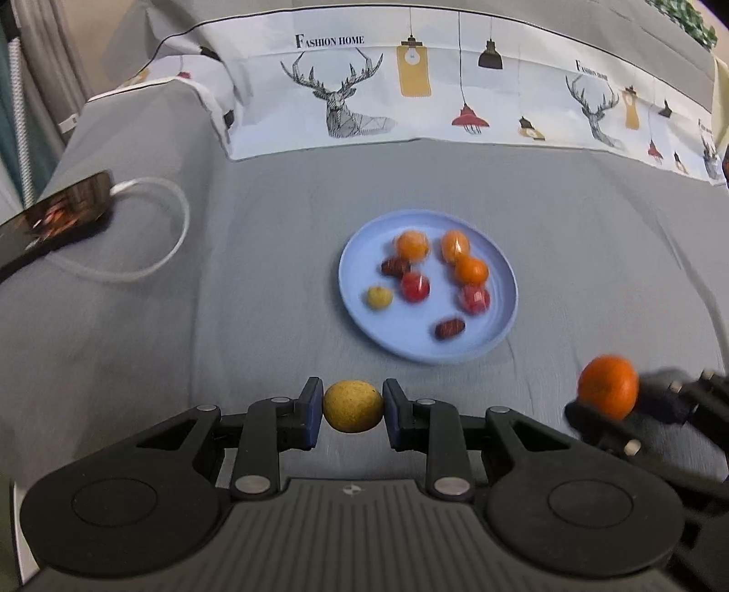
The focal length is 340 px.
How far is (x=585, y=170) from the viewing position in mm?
512

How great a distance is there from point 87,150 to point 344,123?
0.420m

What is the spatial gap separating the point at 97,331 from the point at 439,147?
544mm

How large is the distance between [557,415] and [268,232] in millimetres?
400

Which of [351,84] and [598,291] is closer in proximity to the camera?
[598,291]

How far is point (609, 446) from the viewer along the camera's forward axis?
4.35 inches

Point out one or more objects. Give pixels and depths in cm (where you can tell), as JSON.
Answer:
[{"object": "printed deer cloth", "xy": [365, 91], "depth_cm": 54.0}, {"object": "grey cloth", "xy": [228, 273], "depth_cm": 38.1}, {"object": "blue plate", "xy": [497, 328], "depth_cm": 33.1}, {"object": "small yellow fruit", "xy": [379, 297], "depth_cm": 34.5}, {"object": "phone", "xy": [69, 205]}, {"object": "white cable", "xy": [186, 215]}]

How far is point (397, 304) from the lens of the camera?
0.356 metres

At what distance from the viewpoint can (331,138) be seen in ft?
1.731

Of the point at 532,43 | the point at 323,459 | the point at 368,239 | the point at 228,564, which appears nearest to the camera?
the point at 228,564

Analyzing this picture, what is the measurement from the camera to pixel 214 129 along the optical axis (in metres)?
0.432

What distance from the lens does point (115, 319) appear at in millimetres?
209

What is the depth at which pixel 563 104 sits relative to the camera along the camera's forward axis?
560 millimetres

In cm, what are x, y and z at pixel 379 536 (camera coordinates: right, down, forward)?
(0.4, 3.9, 4.7)

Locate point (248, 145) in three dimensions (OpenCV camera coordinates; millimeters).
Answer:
(-183, -270, 514)

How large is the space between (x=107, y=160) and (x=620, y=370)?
1.449ft

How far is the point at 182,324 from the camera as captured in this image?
0.300 meters
